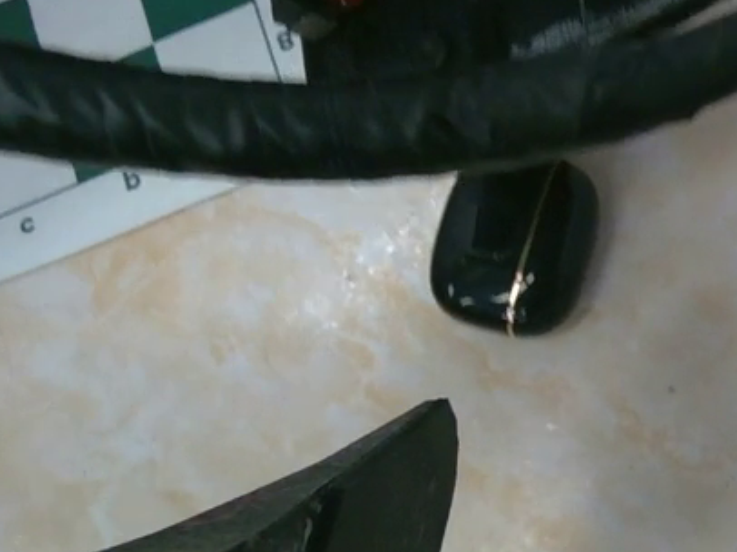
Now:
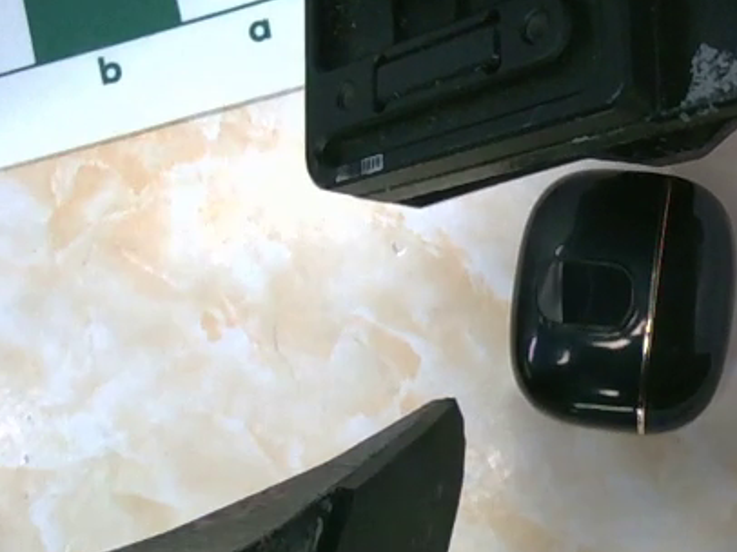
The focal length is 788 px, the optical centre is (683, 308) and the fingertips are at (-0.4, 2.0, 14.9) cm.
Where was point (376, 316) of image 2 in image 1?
[339, 329]
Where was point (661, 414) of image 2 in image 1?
[533, 328]
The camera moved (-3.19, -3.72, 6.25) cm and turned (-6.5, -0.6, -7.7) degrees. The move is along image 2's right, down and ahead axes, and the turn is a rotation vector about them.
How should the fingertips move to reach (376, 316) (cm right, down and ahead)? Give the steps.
Same point in image 1: (339, 329)
Lens distortion: small
Corrected for the turn = (339, 329) rotated by (6.5, 0.6, 7.7) degrees = (353, 194)
Parallax in y = 194 − 316 = -122 px
Pixels from centre = 194 − 308 = -114 px
Depth = (focal length × move down − pixels from centre × move ahead) / parallax = (788 × (-3.72) − (-114) × 6.25) / (-122) = (-2931.36 − (-712.5)) / (-122) = -2218.86 / (-122) = 18.2 cm
Right of the camera = (x − centre x) × depth / focal length = (376 − 683) × 18.2 / 788 = -7.1 cm
Down from the camera = (y − centre y) × depth / focal length = (316 − 308) × 18.2 / 788 = 0.2 cm
Offset = (right, down, depth) − fingertips = (-7.1, 0.2, 18.2) − (-0.4, 2.0, 14.9) = (-6.7, -1.8, 3.3) cm
Between the fingers? no
